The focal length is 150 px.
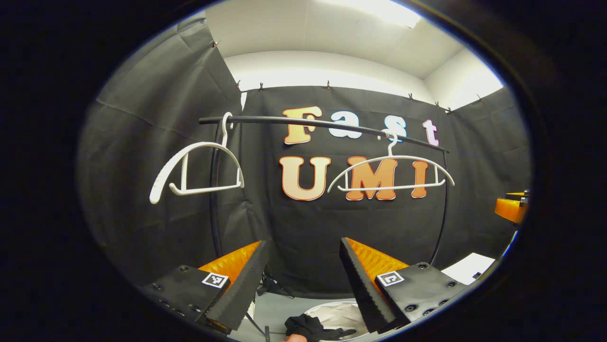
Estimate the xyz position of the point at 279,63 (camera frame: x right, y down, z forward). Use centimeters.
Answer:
(-26.5, -138.1, 126.6)

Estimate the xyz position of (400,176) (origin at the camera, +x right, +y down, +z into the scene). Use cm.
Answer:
(65.4, 2.8, 87.2)

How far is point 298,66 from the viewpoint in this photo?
1271mm

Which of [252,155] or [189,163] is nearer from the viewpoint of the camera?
[189,163]

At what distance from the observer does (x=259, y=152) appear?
1023 millimetres

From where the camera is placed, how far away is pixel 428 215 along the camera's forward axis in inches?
30.92

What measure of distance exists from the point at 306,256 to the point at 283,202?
1.611 ft

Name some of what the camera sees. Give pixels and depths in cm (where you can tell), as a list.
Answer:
- black clothes rail [327,124]: 35.6 cm
- white box [467,267]
- white laundry hamper [339,315]

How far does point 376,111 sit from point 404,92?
1.900ft

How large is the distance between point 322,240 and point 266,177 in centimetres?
62.1

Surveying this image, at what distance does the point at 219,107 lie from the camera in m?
0.73

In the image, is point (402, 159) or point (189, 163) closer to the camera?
point (189, 163)

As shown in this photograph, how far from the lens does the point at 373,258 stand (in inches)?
3.62

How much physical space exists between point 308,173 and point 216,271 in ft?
2.99

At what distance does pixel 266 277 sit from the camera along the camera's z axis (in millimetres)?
891

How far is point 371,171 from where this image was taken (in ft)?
2.99

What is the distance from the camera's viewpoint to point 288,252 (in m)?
0.96

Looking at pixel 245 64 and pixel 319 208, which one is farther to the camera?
pixel 245 64
